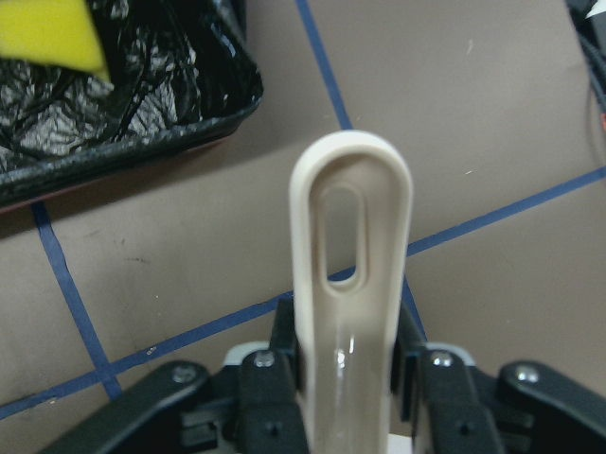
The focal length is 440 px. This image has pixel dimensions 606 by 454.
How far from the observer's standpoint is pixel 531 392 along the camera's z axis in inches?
3.85

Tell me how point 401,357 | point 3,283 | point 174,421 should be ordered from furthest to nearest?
point 3,283, point 401,357, point 174,421

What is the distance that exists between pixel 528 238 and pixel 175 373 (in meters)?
0.369

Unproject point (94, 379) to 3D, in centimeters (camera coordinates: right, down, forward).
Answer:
(-15.2, 11.0, 31.1)

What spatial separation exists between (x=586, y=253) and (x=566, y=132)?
113mm

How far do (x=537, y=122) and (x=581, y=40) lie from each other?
10.0 centimetres

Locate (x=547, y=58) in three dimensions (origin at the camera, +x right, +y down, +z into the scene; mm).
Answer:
(225, -157, 408)

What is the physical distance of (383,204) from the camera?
12.7 centimetres

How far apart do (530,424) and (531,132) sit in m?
0.360

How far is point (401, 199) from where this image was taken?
0.121m

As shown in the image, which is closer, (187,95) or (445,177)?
(187,95)

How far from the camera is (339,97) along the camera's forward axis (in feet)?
1.193

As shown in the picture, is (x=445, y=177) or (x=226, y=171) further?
(x=445, y=177)

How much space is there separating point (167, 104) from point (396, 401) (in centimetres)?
27.7

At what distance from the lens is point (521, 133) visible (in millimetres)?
396

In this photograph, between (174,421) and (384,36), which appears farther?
(384,36)

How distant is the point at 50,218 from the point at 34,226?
0.038ft

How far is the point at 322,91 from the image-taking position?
0.361m

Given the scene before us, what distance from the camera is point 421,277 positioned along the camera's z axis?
0.367m

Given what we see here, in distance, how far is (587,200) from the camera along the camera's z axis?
1.331 feet

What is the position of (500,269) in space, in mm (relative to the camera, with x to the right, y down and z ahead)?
(169, 38, 383)

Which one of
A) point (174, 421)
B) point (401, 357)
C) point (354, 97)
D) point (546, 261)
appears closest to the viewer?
point (174, 421)

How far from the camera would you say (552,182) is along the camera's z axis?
399 millimetres
